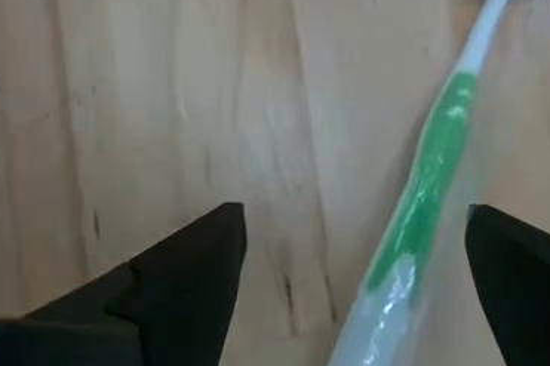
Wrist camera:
Prompt: Looking at this frame, how far are the fingertips from the green brush at [436, 169] (inches)? Round it.
Response: 1

